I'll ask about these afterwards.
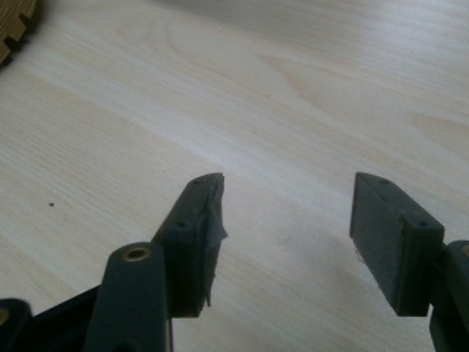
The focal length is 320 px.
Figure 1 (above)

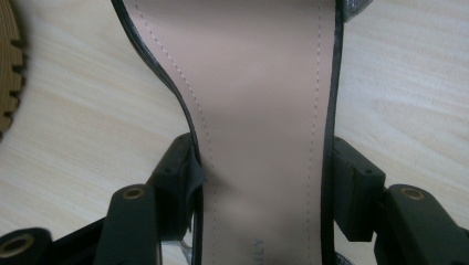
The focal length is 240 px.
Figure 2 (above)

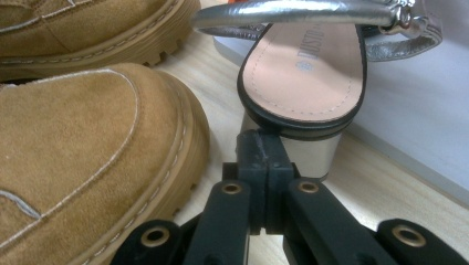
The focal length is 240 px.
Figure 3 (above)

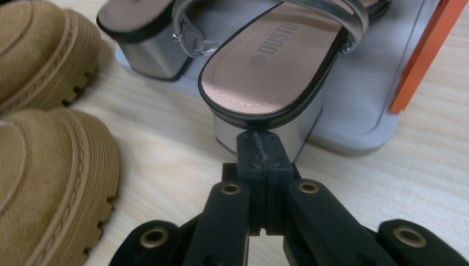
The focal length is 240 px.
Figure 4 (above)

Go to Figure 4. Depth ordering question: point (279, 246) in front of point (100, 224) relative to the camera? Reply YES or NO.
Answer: YES
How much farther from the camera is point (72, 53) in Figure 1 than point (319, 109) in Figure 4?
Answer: 6.3 centimeters
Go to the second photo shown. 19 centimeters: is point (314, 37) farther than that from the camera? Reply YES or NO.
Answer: NO
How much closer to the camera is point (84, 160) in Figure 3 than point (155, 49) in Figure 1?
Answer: 9.5 centimeters
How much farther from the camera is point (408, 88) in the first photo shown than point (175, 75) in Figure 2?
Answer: 6.9 centimeters
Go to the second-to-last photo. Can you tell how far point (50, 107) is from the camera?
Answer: 11.2 centimeters
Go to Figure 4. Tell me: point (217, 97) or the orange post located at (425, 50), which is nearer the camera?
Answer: Point (217, 97)
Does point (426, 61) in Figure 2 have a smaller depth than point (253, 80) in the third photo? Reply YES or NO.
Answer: NO
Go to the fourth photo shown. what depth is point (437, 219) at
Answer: 13.0 centimeters
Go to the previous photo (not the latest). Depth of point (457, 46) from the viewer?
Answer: 16.7 centimeters
